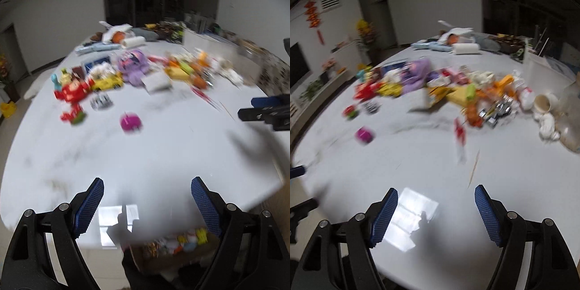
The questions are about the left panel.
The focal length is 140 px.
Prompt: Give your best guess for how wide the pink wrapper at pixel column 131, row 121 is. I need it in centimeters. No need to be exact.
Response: 4

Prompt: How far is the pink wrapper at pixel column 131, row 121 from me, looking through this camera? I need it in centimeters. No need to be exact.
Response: 22

